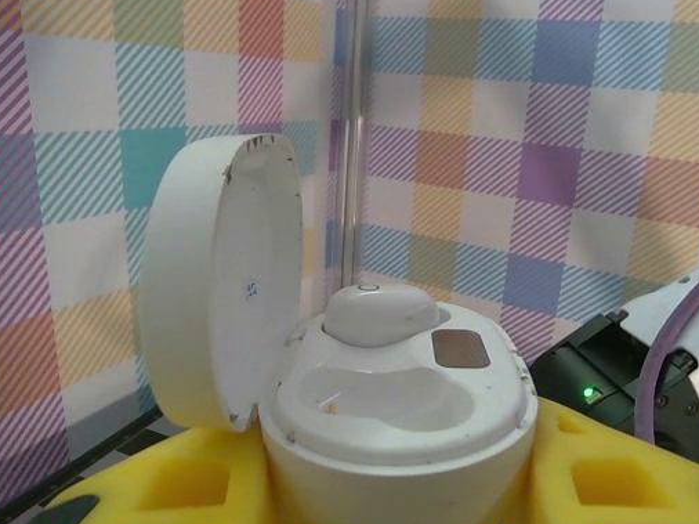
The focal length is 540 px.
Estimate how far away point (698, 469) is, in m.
0.065
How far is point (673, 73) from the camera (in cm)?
71.6
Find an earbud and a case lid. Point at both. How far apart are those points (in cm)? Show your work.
Earbud: at (366, 315), depth ≈ 8.8 cm
Case lid: at (206, 285), depth ≈ 5.7 cm
Offset in the image plane ≈ 1.7 cm
Depth offset = 8.8 − 5.7 = 3.1 cm
Straight-line distance = √(offset in the image plane² + depth offset²) = √(1.7² + 3.1²) = 3.5 cm
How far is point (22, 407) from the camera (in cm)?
52.7
